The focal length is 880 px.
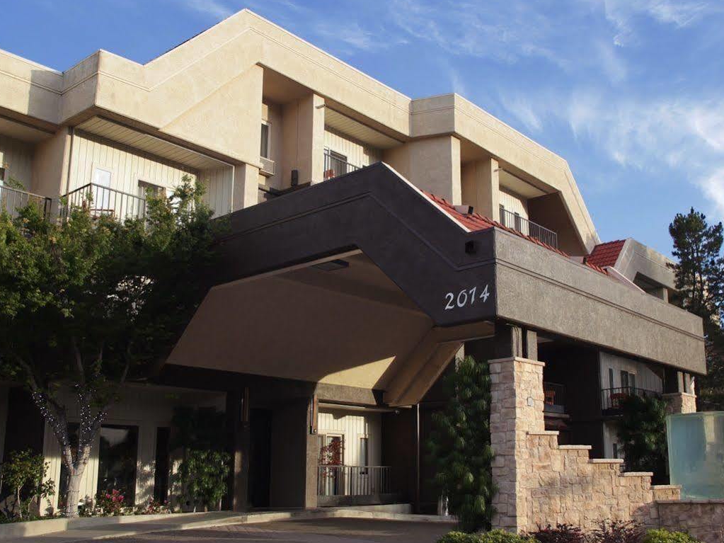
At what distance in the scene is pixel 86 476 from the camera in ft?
73.2

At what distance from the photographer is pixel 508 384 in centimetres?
1382

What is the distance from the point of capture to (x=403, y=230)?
1503 cm

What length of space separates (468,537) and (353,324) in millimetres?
10688

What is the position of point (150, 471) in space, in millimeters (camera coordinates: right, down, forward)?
(-5728, 5405, 23700)

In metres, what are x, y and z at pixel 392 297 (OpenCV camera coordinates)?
(0.76, 0.66, 22.33)

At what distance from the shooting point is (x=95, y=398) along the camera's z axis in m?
18.9

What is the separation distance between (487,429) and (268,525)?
8.06m

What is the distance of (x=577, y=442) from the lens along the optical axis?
94.8 feet

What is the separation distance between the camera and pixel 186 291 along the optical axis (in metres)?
18.8

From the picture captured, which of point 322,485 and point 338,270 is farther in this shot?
point 322,485

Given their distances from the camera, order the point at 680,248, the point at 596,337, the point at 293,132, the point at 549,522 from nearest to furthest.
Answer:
the point at 549,522
the point at 596,337
the point at 293,132
the point at 680,248

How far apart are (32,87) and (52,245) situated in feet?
20.7

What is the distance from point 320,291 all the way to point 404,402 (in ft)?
25.2

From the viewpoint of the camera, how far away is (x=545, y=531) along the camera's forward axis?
13.3 m

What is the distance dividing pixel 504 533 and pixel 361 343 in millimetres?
11560

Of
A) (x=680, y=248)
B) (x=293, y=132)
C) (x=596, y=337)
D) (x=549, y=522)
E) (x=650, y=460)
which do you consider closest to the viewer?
(x=549, y=522)

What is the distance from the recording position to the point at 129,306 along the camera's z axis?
18.3 meters

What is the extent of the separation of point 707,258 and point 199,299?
1152 inches

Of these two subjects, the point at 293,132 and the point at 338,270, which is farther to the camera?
the point at 293,132

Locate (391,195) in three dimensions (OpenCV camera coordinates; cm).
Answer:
(51, -134, 1527)

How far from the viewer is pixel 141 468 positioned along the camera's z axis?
23.5 m
